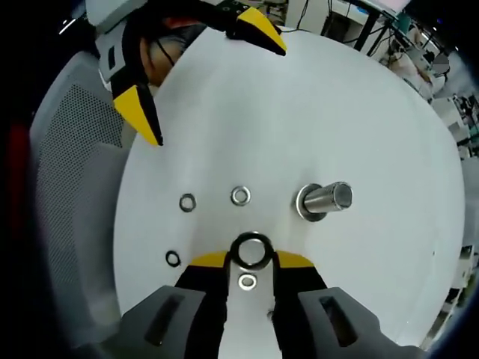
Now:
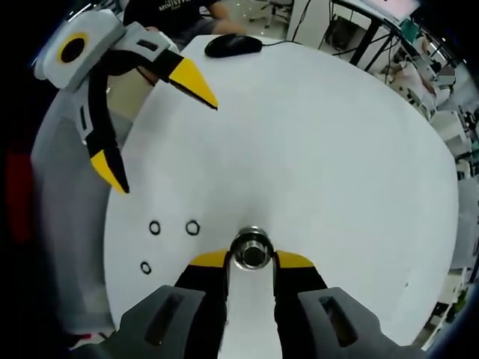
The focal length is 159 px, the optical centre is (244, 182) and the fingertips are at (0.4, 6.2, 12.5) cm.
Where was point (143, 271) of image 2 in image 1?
[169, 263]
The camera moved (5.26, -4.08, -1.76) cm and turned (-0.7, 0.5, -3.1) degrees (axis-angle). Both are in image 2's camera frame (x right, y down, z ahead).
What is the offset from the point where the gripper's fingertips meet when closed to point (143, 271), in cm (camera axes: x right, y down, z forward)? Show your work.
Same point in image 1: (169, 263)
Lens distortion: too large to triangulate
Depth by eye ~ 16.1 cm
Right of the camera ~ -14.0 cm
Down from the camera ~ 12.2 cm
From the fingertips = (right, down, depth) - fingertips = (-14.0, 12.2, 16.1) - (0.4, 6.2, 12.5) = (-14.4, 6.0, 3.6) cm
Would the fingertips close on that exact spot? no
